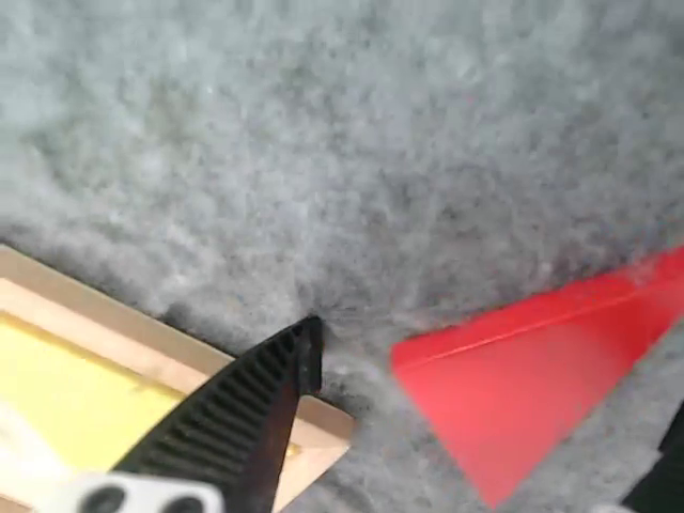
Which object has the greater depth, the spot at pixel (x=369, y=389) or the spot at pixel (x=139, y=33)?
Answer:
The spot at pixel (x=369, y=389).
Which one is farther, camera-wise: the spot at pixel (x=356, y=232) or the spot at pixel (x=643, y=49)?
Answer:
The spot at pixel (x=356, y=232).
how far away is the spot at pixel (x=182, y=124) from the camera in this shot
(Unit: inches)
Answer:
About 3.8 inches.
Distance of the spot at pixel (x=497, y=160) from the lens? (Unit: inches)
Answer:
About 3.8 inches.
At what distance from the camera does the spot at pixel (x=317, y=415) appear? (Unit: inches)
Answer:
About 5.0 inches.
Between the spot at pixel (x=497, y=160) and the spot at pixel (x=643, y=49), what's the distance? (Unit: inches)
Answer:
About 1.2 inches.
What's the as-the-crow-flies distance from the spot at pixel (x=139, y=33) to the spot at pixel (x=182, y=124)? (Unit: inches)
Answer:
About 0.7 inches.
